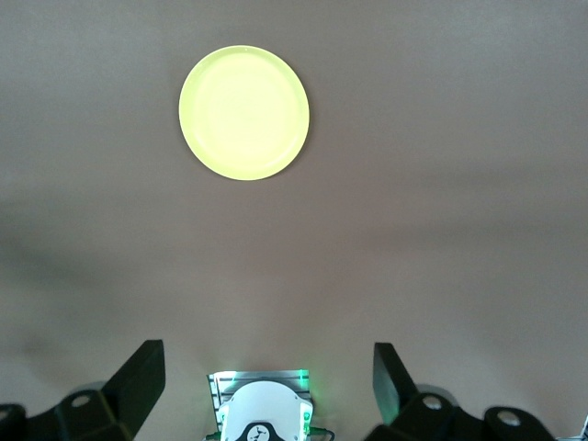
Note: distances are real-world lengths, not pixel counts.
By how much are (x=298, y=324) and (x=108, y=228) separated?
364 mm

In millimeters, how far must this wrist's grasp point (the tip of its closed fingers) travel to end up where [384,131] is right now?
436

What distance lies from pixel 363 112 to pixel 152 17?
1.040 ft

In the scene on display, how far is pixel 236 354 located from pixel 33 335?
37.8 cm

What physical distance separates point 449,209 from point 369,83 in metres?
0.236

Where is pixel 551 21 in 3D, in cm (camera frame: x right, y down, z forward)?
(34.6, -27.1, 47.8)

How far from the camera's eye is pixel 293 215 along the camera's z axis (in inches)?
22.58

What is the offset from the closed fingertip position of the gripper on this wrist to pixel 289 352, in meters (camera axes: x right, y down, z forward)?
(-0.001, 0.186, 0.504)

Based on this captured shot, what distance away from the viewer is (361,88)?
1.664ft

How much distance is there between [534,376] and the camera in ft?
2.261

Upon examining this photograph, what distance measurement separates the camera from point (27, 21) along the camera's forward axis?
0.479 m

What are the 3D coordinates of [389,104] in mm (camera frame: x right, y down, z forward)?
(135, -171, 515)

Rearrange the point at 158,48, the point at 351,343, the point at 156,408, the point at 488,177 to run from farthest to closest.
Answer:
the point at 156,408, the point at 351,343, the point at 488,177, the point at 158,48

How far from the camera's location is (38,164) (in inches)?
21.45

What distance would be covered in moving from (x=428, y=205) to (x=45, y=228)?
62.7 cm

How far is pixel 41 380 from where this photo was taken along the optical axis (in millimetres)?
693

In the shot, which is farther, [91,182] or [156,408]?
[156,408]

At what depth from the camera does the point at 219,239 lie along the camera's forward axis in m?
0.589

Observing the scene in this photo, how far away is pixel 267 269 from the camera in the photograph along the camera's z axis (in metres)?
0.608

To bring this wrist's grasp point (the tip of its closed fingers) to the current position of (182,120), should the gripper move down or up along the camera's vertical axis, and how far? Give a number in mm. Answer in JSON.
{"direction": "up", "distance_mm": 205}

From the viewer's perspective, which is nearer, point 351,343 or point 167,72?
point 167,72

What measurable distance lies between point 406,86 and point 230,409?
637 millimetres

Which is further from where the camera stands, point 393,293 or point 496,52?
point 393,293

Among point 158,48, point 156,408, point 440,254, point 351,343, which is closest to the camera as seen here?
point 158,48

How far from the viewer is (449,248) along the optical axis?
0.594m

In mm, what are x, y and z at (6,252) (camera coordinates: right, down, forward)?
(-490, 51, 596)

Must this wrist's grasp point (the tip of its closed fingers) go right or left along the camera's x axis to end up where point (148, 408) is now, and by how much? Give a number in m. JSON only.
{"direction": "left", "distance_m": 0.046}
